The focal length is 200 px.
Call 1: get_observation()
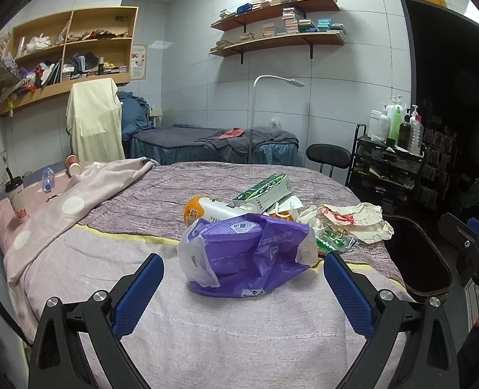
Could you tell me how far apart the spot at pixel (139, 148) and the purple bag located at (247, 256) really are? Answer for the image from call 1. 188.5 centimetres
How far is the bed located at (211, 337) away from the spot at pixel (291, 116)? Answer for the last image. 153.9 centimetres
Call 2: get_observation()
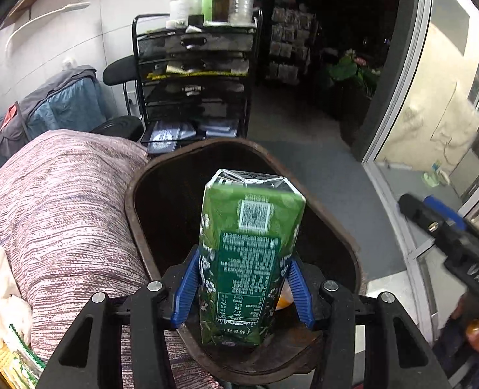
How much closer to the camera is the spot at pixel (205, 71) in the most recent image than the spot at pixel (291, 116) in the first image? 95.4 centimetres
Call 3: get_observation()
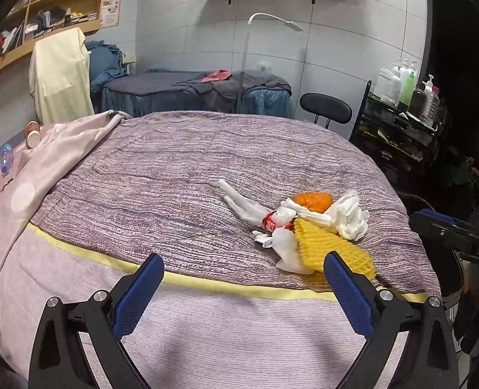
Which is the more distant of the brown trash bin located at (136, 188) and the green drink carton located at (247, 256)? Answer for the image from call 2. the brown trash bin
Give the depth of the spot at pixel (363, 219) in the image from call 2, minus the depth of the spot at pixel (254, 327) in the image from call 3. 89.0 centimetres
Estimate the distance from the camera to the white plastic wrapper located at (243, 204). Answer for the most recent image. 25.4 centimetres
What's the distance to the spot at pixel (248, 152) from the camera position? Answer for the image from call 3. 34.9 centimetres
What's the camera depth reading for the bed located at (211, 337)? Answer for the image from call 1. 15.1 centimetres
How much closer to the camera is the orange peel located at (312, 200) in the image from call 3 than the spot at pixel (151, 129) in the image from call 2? 35.8 centimetres
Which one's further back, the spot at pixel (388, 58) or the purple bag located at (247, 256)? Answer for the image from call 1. the spot at pixel (388, 58)
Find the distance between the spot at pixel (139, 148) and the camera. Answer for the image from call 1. 173.2 centimetres
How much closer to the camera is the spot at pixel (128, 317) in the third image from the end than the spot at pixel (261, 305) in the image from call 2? 3.2 centimetres
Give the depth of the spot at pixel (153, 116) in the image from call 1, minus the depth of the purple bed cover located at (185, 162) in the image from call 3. 222.1 centimetres
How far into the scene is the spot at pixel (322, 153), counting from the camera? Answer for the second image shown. 141.9 centimetres
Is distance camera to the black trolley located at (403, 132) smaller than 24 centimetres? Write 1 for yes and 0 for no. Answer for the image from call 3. 0
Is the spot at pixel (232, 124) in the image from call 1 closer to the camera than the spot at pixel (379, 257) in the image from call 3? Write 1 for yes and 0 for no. 0
